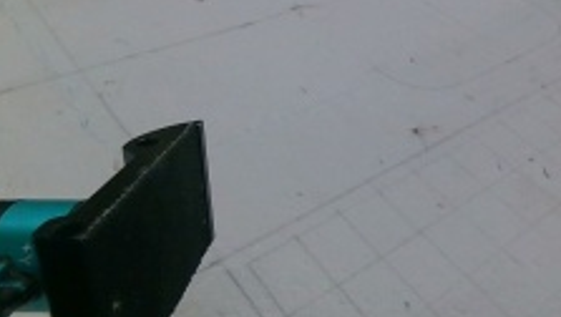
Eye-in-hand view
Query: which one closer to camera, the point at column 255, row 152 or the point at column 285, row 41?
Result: point at column 255, row 152
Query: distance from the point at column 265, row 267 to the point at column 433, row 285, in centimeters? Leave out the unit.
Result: 5.7
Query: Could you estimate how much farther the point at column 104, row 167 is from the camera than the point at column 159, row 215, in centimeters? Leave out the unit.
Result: 13.3
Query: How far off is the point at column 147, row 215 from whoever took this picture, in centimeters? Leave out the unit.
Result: 8.4
